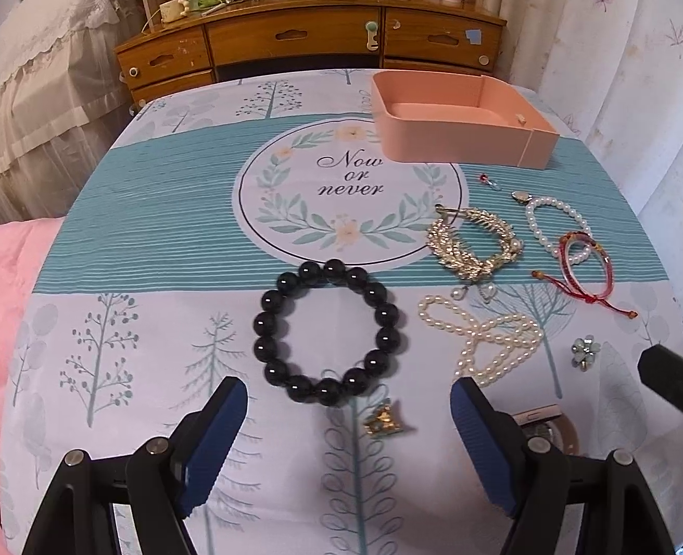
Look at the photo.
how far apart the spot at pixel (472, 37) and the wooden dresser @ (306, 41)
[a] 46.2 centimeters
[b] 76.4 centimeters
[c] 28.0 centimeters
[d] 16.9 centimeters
[a]
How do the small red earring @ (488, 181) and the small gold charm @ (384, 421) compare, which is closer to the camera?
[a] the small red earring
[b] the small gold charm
[b]
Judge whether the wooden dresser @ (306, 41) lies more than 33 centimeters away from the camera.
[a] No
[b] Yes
[b]
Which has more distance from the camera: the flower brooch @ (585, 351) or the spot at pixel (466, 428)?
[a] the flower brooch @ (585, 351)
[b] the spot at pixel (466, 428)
[a]
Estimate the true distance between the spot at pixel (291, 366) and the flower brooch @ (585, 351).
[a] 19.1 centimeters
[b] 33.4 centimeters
[a]
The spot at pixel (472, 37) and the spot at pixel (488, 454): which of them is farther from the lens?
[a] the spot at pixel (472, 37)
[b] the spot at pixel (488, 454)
[a]
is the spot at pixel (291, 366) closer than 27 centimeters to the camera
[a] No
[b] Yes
[b]
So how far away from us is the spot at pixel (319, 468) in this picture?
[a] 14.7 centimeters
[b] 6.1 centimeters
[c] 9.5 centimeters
[a]
